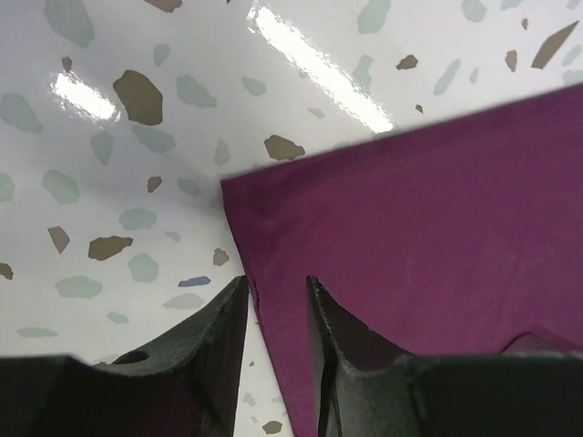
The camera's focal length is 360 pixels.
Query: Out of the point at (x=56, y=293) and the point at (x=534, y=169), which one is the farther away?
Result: The point at (x=534, y=169)
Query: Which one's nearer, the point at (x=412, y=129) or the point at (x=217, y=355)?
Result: The point at (x=217, y=355)
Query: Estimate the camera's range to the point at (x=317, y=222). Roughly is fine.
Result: 7 in
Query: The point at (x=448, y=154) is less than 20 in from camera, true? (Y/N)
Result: Y
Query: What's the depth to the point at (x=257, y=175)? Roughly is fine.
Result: 7 in
